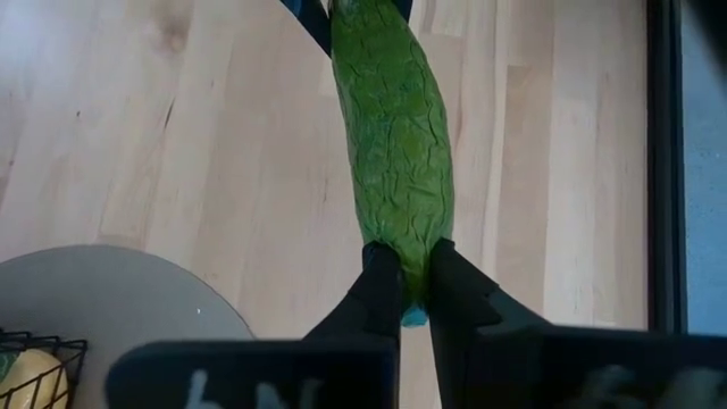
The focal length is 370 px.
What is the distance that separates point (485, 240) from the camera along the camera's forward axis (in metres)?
0.35

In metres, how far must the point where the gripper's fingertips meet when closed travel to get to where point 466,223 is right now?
0.26

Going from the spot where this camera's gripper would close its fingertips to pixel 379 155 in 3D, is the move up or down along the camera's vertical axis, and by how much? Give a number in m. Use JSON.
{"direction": "up", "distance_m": 0.033}

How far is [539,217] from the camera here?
356 millimetres

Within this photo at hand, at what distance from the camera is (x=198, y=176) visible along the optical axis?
0.35 meters

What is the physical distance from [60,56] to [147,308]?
27.0cm

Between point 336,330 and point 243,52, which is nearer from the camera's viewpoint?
point 336,330

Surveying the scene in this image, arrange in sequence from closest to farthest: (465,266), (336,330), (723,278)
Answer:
1. (336,330)
2. (465,266)
3. (723,278)

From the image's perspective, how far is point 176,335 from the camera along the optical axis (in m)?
0.32

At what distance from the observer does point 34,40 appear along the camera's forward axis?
0.37 m

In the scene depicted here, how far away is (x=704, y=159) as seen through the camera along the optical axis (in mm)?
353

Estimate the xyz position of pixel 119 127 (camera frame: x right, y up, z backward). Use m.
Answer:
(-0.236, 0.076, -0.357)

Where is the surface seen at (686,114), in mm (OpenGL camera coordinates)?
(324, 91, -362)

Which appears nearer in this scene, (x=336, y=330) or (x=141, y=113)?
(x=336, y=330)

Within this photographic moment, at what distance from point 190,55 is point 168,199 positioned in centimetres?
15.0

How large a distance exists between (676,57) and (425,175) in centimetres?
43.1

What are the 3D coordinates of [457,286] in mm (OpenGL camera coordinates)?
(20, -17, -77)

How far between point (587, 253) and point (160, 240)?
1.333 ft

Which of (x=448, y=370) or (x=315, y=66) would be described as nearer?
(x=448, y=370)

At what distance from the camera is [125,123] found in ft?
1.17

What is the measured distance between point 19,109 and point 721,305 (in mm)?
691

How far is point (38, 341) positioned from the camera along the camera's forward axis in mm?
312

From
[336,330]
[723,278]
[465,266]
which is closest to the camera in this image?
[336,330]

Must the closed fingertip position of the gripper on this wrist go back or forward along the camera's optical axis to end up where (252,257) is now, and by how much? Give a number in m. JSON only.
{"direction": "forward", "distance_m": 0.232}

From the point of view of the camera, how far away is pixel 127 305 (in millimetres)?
327

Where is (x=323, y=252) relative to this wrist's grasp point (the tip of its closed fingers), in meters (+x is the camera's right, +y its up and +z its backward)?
(-0.046, -0.026, -0.235)

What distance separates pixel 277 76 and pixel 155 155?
5.60 inches
